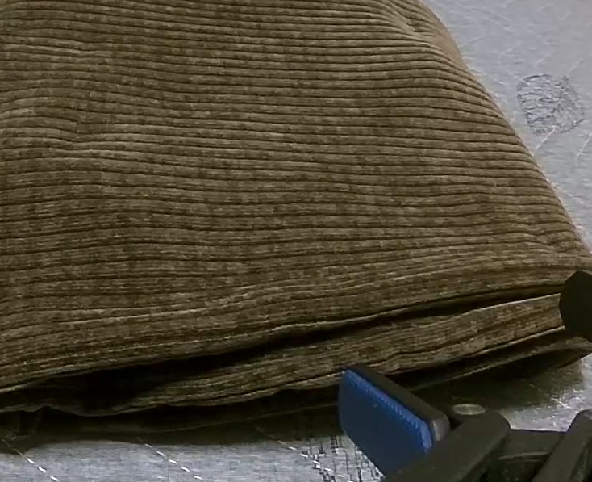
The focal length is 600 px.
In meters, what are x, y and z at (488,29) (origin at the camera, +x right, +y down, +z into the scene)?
(0.192, -0.195, 0.530)

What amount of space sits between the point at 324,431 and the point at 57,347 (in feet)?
0.319

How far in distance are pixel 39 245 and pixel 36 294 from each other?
1.3cm

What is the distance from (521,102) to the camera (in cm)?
43.1

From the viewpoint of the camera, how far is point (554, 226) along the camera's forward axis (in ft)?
0.741

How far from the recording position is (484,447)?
3.43 inches

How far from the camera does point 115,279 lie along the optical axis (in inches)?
5.86

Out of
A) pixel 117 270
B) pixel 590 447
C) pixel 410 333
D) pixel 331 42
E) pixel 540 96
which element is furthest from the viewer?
pixel 540 96

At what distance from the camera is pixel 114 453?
168mm

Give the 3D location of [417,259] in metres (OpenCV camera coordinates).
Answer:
(0.039, 0.006, 0.190)

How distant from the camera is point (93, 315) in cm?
14.5

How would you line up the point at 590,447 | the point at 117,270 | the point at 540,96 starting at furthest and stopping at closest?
the point at 540,96 > the point at 117,270 > the point at 590,447

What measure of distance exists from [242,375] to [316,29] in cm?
15.4

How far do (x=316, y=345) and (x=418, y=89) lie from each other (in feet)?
0.429

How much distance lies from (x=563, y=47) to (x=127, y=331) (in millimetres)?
581

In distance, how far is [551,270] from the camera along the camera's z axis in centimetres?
20.8

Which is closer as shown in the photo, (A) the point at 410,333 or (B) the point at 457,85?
(A) the point at 410,333

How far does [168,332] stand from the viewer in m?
0.150

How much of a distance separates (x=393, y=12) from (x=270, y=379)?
0.205m

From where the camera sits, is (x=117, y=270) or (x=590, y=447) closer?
(x=590, y=447)

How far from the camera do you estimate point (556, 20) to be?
0.636 m

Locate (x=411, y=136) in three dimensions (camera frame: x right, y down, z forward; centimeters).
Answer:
(4.6, -3.9, 22.9)

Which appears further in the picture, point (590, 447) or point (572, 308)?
point (572, 308)
